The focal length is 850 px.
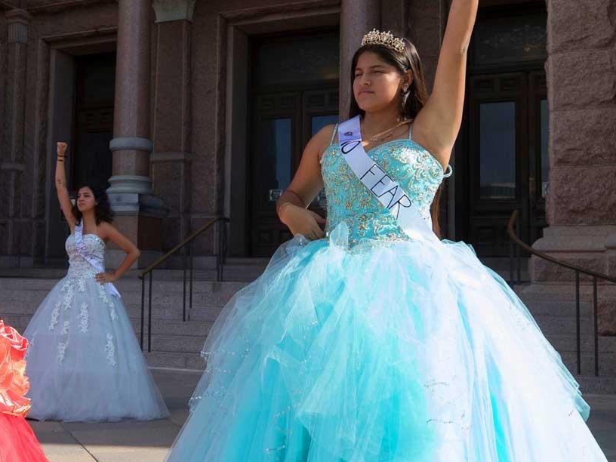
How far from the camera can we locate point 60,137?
687 inches

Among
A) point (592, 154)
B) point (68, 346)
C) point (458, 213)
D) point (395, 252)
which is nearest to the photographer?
point (395, 252)

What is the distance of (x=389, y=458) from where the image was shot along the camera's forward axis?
2148 millimetres

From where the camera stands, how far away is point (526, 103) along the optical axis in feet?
47.0

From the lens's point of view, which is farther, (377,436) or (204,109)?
(204,109)

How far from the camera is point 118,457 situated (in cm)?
525

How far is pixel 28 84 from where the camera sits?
17.1m

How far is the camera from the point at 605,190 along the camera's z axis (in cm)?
938

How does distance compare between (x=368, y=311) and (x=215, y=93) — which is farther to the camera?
(x=215, y=93)

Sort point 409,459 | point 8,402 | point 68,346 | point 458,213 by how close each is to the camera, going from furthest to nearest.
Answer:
point 458,213 > point 68,346 > point 8,402 > point 409,459

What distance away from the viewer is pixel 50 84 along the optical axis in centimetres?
1719

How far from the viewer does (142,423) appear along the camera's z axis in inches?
263

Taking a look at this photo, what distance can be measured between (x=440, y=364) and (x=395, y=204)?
0.66 metres

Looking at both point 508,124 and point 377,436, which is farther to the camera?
point 508,124

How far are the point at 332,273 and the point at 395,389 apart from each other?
46 cm

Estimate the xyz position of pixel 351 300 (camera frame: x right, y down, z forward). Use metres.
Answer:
(0.12, 0.20, 2.43)

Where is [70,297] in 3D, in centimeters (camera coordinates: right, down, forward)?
(-213, 59, 743)

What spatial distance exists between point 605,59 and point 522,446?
7.90 meters

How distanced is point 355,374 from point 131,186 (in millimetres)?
12026

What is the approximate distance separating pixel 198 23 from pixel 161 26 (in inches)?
27.6

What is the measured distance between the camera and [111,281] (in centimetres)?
768

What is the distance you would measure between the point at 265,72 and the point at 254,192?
2.30 meters

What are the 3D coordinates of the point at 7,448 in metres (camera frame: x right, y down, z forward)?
(-1.30, 0.94, 3.53)
